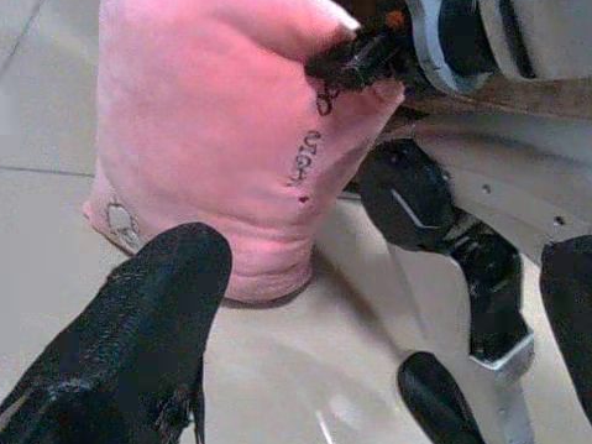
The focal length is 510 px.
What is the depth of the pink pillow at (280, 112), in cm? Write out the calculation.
Real span ≈ 25.3 cm
Edges: (98, 98), (386, 121)
Span in the image = √((386 − 98)² + (121 − 98)²) = 289 px
Distance = focal length × real span / span in the image = 510 × 25.3 / 289 = 44.6 cm
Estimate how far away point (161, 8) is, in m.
0.362
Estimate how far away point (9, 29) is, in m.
0.735
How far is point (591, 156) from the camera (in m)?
0.265
